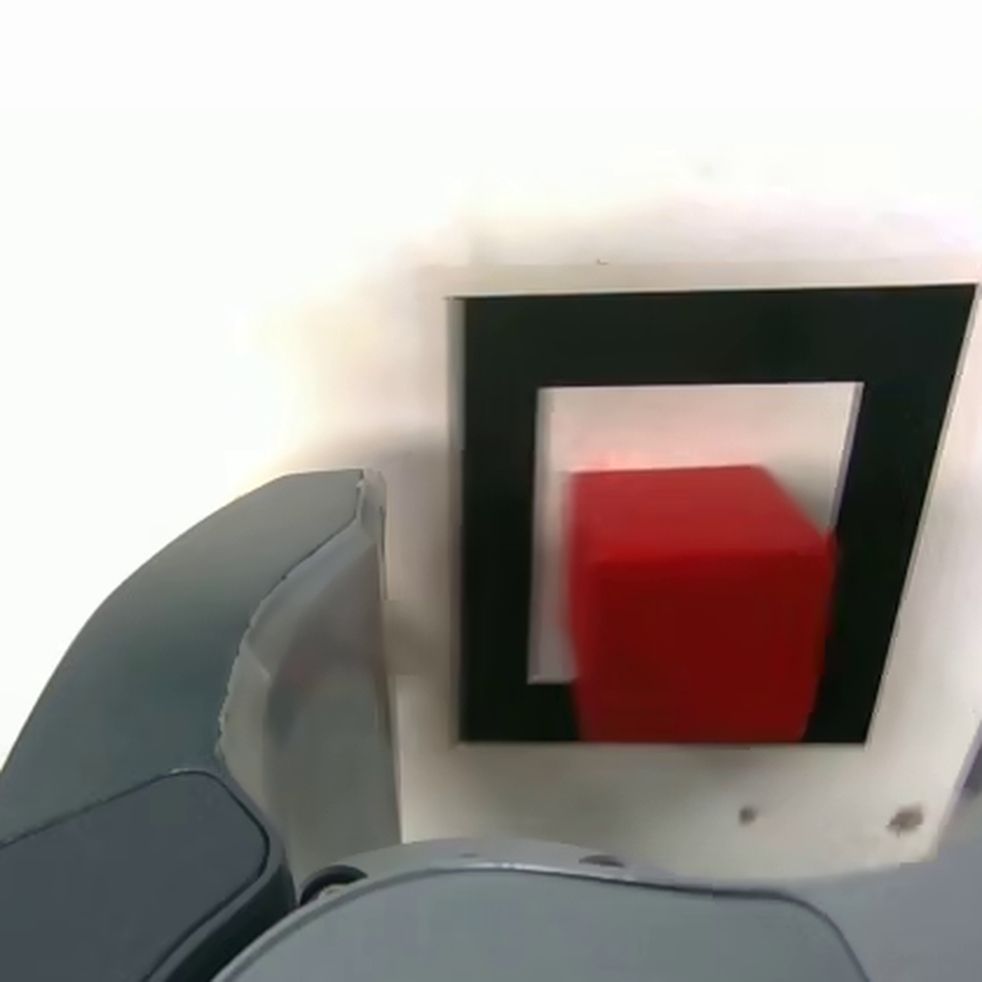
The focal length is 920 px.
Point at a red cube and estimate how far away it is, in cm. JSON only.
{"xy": [699, 573], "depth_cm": 15.9}
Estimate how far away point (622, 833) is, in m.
0.232
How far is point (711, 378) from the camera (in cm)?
17.9
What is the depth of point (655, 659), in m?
0.167
